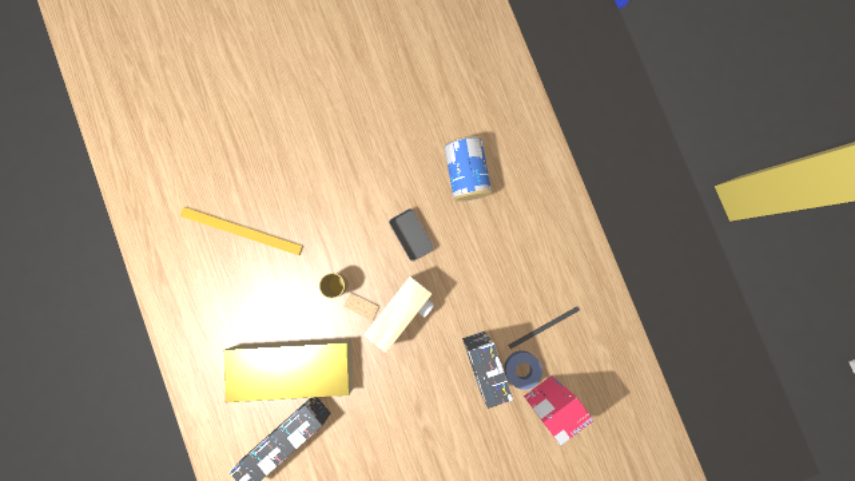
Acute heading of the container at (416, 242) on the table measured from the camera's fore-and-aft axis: 28 deg
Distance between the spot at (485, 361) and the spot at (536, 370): 16cm
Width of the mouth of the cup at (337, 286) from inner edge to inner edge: 4cm
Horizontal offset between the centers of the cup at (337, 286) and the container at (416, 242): 17cm
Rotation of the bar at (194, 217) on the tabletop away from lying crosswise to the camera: 18 deg
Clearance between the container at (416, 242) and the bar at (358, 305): 11cm
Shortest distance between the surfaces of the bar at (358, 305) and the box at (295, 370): 5cm
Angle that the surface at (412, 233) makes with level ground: 0 deg
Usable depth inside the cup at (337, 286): 6cm
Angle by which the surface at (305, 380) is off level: 0 deg
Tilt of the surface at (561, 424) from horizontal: 0 deg
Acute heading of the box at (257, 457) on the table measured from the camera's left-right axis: 41 deg
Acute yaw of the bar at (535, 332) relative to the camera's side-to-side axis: 29 deg
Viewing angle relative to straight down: 4 deg
